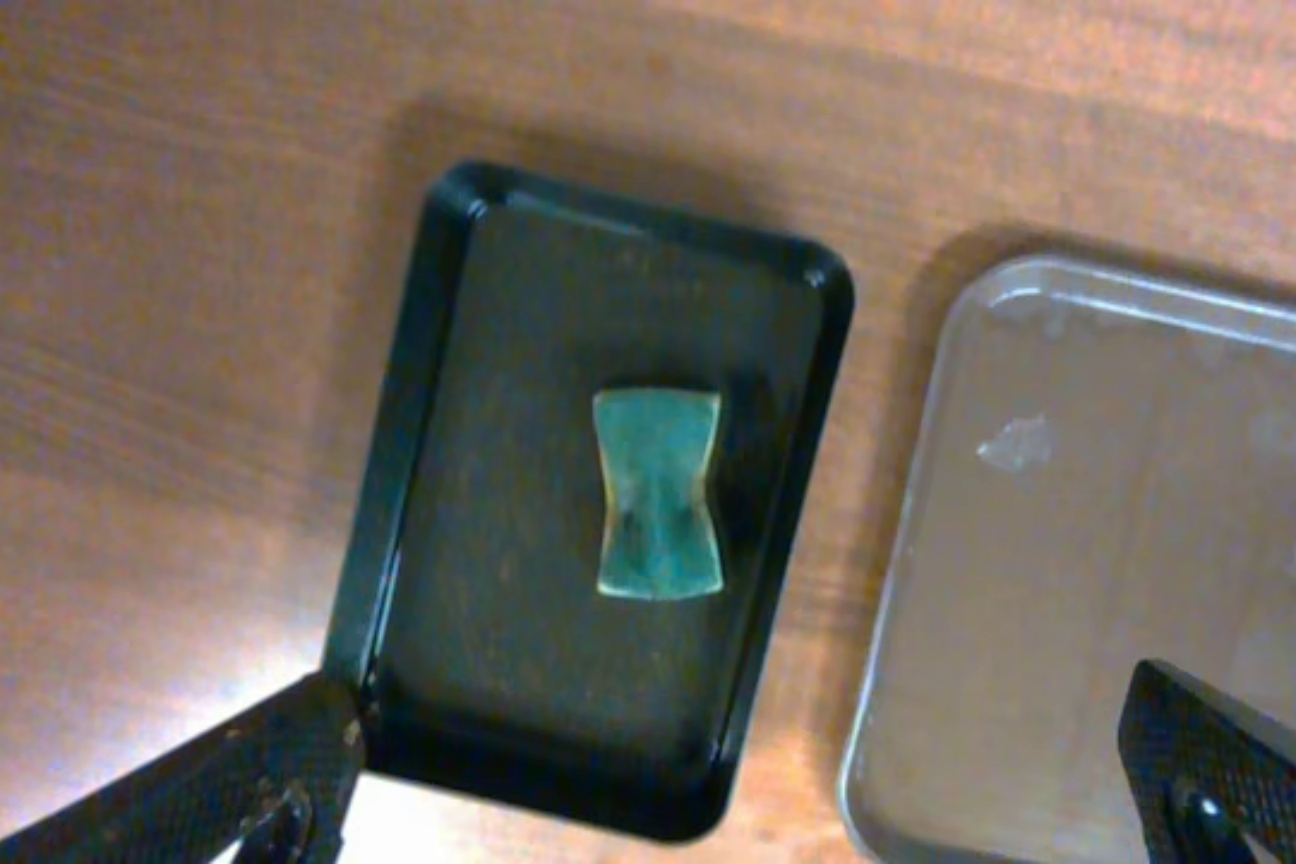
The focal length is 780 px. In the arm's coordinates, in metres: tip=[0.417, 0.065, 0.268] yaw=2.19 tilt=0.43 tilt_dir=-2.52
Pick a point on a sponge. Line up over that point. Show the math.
Sponge: pixel (656, 490)
Going straight down, the gripper lands at: (742, 489)
Error right in the picture ~ -0.038 m
Error up in the picture ~ 0.002 m
Picture right, in the arm's axes = (cos(yaw), sin(yaw)) = (cos(2.19), sin(2.19)) = (-0.580, 0.814)
Picture up, in the arm's axes = (-sin(yaw), cos(yaw)) = (-0.814, -0.580)
Move = error right * picture right + error up * picture up = -0.038 * (-0.580, 0.814) + 0.002 * (-0.814, -0.580) = (0.020, -0.032) m
Goal = tip + move = (0.417, 0.065) + (0.020, -0.032) = (0.437, 0.033) m
Length of the move = sqrt(0.020**2 + (-0.032)**2) = 0.038 m
Already lined up (within 0.02 m)? 0.038 >= 0.02, so no
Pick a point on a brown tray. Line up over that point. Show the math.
Brown tray: pixel (1177, 577)
Going straight down, the gripper lands at: (742, 489)
Error right in the picture ~ 0.212 m
Error up in the picture ~ -0.040 m
Picture right, in the arm's axes = (cos(yaw), sin(yaw)) = (cos(2.19), sin(2.19)) = (-0.580, 0.814)
Picture up, in the arm's axes = (-sin(yaw), cos(yaw)) = (-0.814, -0.580)
Move = error right * picture right + error up * picture up = 0.212 * (-0.580, 0.814) + (-0.040) * (-0.814, -0.580) = (-0.090, 0.196) m
Goal = tip + move = (0.417, 0.065) + (-0.090, 0.196) = (0.327, 0.261) m
Length of the move = sqrt((-0.090)**2 + 0.196**2) = 0.216 m
Already lined up (within 0.02 m)? 0.216 >= 0.02, so no
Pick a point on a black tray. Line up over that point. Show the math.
Black tray: pixel (457, 598)
Going straight down, the gripper lands at: (742, 489)
Error right in the picture ~ -0.137 m
Error up in the picture ~ -0.054 m
Picture right, in the arm's axes = (cos(yaw), sin(yaw)) = (cos(2.19), sin(2.19)) = (-0.580, 0.814)
Picture up, in the arm's axes = (-sin(yaw), cos(yaw)) = (-0.814, -0.580)
Move = error right * picture right + error up * picture up = -0.137 * (-0.580, 0.814) + (-0.054) * (-0.814, -0.580) = (0.123, -0.080) m
Goal = tip + move = (0.417, 0.065) + (0.123, -0.080) = (0.540, -0.015) m
Length of the move = sqrt(0.123**2 + (-0.080)**2) = 0.147 m
Already lined up (within 0.02 m)? 0.147 >= 0.02, so no
